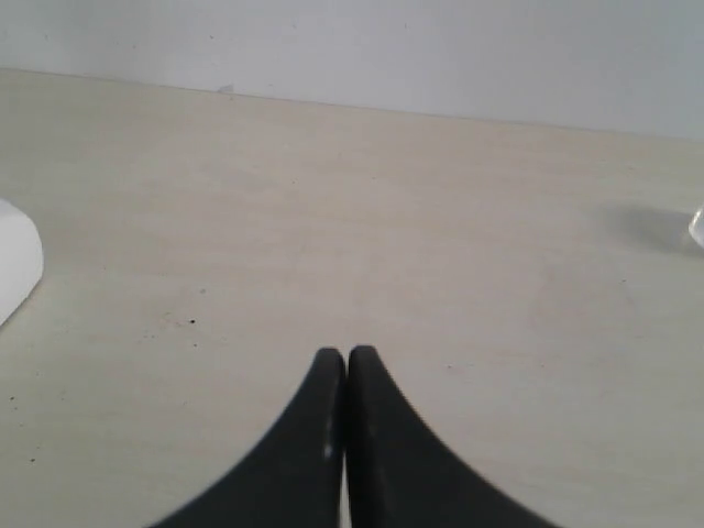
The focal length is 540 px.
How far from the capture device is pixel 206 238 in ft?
1.416

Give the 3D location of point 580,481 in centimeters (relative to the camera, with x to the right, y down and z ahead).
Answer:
(11.8, 12.4, 28.1)

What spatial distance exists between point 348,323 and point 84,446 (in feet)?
0.543

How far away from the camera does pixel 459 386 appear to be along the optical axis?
0.326 metres

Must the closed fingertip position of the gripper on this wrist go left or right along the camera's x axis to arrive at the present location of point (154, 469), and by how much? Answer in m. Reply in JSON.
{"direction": "left", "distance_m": 0.097}

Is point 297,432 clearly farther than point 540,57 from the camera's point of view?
No

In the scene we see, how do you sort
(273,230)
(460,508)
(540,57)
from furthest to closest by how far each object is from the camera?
(540,57)
(273,230)
(460,508)

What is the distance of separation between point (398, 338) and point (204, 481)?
14.5cm

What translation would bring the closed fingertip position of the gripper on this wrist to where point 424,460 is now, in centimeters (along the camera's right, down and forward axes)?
(1.1, -0.1, -4.5)

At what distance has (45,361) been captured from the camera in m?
0.323

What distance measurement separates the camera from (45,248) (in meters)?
0.409

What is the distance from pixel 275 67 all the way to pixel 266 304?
375 mm

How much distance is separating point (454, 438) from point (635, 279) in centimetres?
21.8

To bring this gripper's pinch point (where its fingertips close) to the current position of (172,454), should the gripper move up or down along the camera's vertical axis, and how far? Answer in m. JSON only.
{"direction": "down", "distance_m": 0.078}

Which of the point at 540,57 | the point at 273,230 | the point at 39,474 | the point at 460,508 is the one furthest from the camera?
the point at 540,57

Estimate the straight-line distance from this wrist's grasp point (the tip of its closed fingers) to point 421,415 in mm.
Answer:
203

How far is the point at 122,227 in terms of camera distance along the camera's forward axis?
0.437 m

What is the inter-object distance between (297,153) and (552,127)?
12.35 inches

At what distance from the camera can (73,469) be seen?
0.887 ft

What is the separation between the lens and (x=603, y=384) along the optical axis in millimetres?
334

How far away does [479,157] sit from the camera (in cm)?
57.5

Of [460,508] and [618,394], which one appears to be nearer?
[460,508]

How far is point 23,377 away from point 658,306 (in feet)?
1.376

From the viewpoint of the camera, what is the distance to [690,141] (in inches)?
25.22

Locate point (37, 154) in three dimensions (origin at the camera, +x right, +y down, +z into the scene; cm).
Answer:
(-29.7, -8.1, 52.0)

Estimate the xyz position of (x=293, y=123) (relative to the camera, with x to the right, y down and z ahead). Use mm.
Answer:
(-65, -132, 615)
